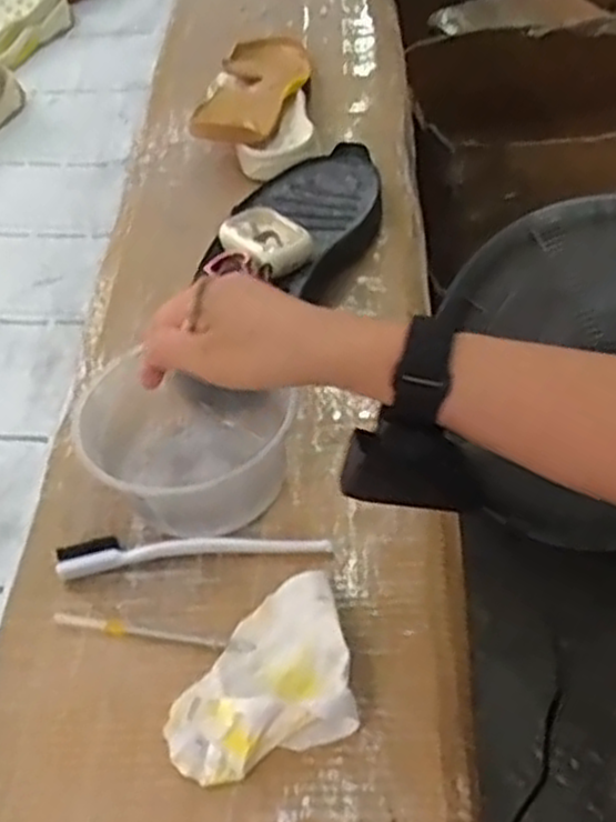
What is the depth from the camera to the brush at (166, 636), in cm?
50.4
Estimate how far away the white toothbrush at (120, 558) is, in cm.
54.2
